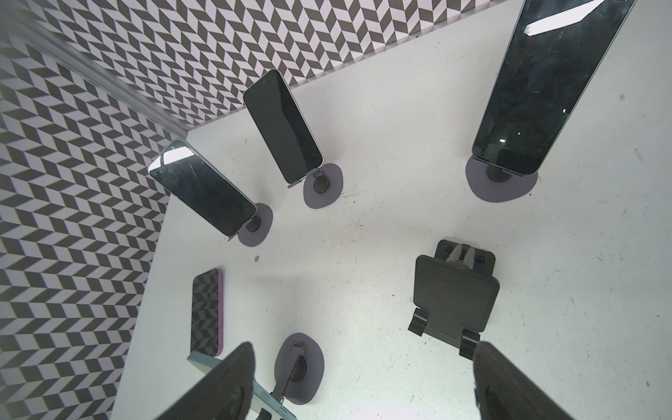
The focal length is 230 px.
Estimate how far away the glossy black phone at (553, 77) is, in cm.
18.9
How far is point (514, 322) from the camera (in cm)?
26.4
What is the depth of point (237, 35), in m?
0.466
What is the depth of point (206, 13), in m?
0.431
